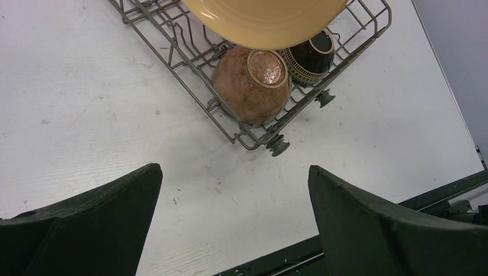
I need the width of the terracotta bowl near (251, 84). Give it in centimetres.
10.6 centimeters
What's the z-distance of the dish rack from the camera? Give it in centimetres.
41.1 centimeters
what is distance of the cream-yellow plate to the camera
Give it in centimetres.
25.3 centimeters
